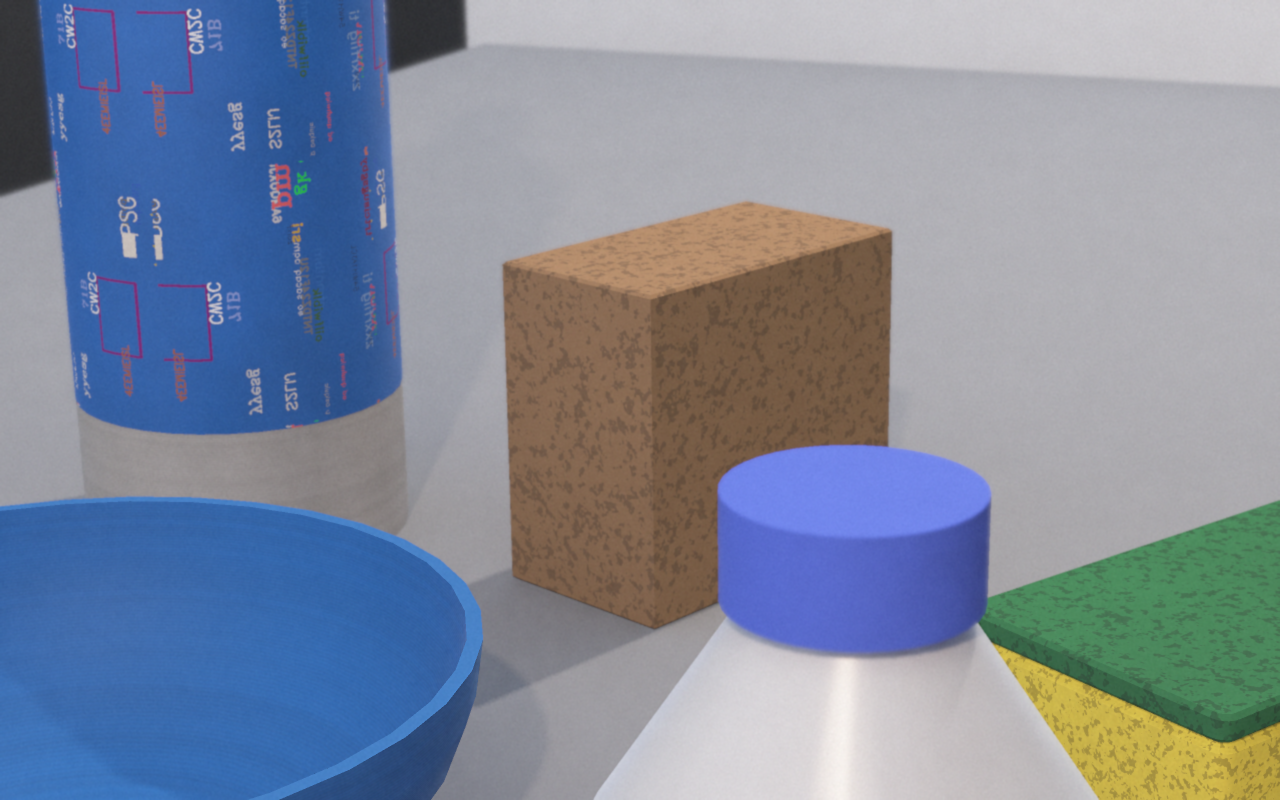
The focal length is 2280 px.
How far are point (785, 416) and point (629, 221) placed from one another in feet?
1.350

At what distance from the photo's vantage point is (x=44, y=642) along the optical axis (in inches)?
19.20

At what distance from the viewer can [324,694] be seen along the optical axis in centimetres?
47.2

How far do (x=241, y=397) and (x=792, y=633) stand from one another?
0.357 meters

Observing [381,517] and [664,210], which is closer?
[381,517]

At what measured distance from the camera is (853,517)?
9.56 inches

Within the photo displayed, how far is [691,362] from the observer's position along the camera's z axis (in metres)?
0.547

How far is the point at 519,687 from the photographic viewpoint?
0.527m

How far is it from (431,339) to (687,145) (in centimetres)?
35.9

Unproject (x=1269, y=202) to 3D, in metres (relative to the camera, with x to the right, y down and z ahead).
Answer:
(0.276, -0.086, 0.997)

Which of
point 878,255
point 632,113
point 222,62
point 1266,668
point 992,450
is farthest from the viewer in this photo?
point 632,113

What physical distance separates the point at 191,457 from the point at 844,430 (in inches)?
6.66

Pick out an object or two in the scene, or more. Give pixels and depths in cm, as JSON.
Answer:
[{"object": "box", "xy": [680, 389], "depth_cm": 54.6}]

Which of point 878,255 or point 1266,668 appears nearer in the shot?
point 1266,668

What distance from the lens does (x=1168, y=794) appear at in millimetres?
449

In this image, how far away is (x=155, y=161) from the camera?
0.560 metres

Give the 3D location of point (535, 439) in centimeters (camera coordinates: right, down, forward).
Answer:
(-2.6, 1.0, 57.2)

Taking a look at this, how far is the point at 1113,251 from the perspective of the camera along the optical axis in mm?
916
